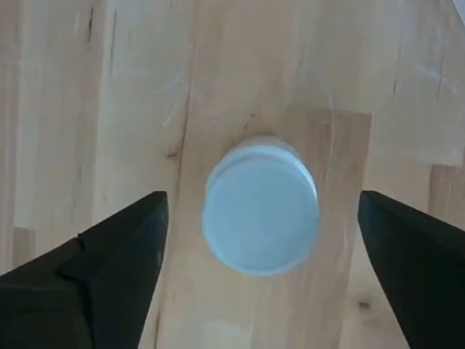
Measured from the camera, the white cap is 0.106 meters away.
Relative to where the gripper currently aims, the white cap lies 0.004 meters to the left and 0.003 meters up.
